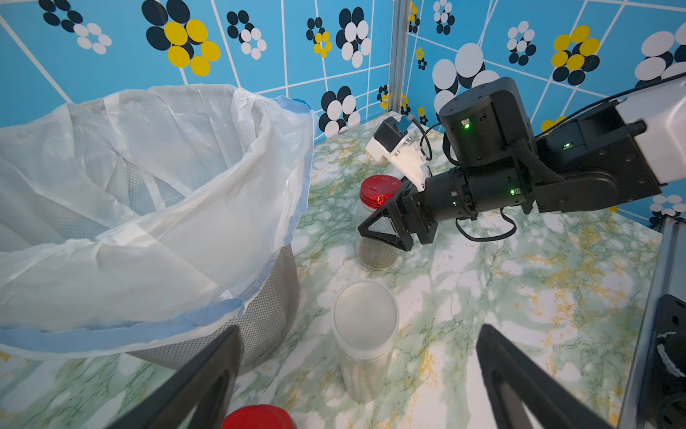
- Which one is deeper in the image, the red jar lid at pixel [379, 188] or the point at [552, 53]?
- The point at [552, 53] is further away.
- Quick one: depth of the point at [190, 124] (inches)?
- 11.5 inches or so.
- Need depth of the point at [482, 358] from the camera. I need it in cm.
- Around 9.0 centimetres.
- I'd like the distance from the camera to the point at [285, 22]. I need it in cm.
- It's about 53.7 centimetres away.
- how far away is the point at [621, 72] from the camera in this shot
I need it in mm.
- That's 450 millimetres.
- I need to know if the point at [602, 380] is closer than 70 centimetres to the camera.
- yes
